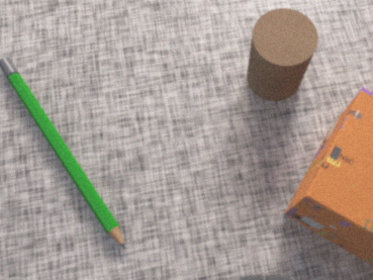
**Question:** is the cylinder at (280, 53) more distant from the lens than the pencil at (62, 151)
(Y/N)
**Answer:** N

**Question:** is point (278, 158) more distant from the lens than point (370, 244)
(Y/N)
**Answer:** Y

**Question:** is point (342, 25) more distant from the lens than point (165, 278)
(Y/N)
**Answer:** Y

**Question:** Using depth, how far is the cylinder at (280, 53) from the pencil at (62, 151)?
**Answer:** 0.131 m

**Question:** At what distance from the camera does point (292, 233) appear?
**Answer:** 0.208 m

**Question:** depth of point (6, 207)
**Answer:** 0.227 m

